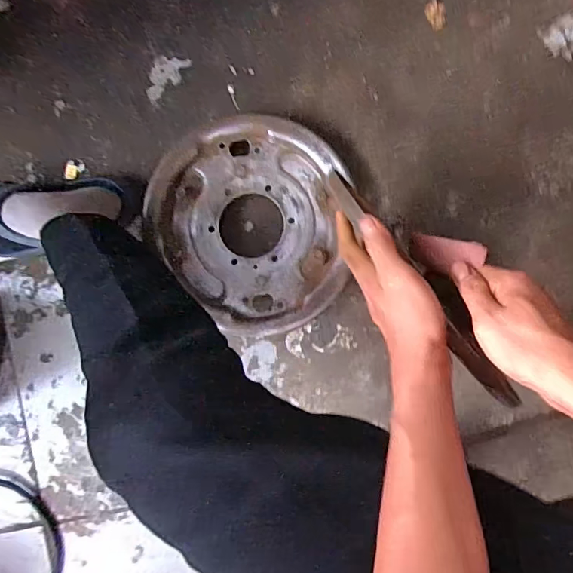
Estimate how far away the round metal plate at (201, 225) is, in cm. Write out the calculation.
Endpoints: (247, 114), (247, 335)
Physical size: about 31.1 cm
Apparent size = 335 - 114 = 221 px
Focal length: about 460 px
Distance from the camera = focal length * physical size / apparent size = 460 * 31.1 / 221 = 64.7 cm
